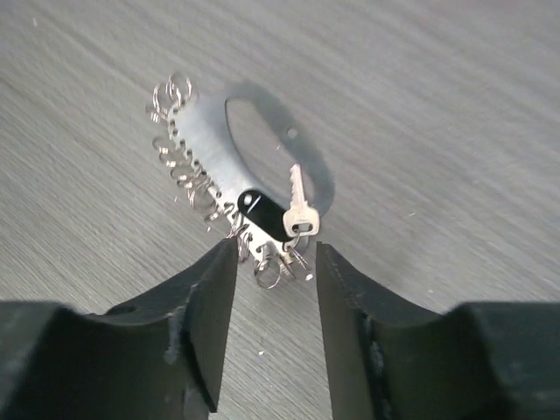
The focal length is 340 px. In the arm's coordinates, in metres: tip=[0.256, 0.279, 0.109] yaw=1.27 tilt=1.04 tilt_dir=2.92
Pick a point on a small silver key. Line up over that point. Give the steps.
Small silver key: pixel (300, 219)
Spot straight below the gripper: (295, 256)
Gap right in the picture ≈ 0.004 m
Gap up in the picture ≈ 0.026 m
Picture right, in the arm's axes = (cos(yaw), sin(yaw)) = (cos(1.27), sin(1.27)) = (0.296, 0.955)
Picture up, in the arm's axes = (-sin(yaw), cos(yaw)) = (-0.955, 0.296)
Move = gap right · picture right + gap up · picture up = 0.004 · (0.296, 0.955) + 0.026 · (-0.955, 0.296) = (-0.024, 0.012) m
Goal = tip + move = (0.256, 0.279) + (-0.024, 0.012) = (0.232, 0.291) m
Distance to move = √((-0.024)² + 0.012²) = 0.027 m
Lined up already (within 0.02 m)? 0.027 ≥ 0.02, so no
